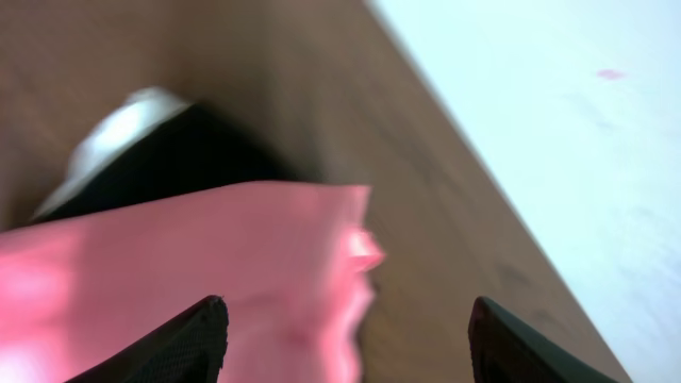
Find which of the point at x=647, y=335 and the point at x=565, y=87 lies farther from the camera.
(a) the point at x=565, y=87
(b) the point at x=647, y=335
(b)
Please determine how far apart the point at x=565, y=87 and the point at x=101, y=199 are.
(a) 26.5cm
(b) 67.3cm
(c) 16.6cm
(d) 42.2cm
(d)
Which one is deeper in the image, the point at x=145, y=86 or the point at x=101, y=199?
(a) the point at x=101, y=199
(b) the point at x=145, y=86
(b)
